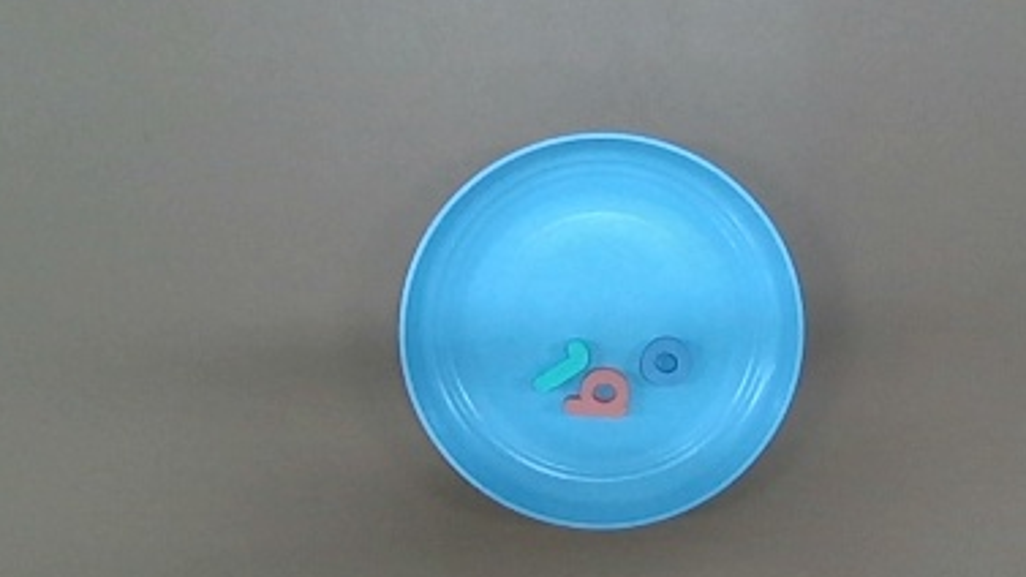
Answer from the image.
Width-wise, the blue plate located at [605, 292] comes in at 19.6 centimeters.
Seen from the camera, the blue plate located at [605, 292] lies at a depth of 52.9 centimeters.
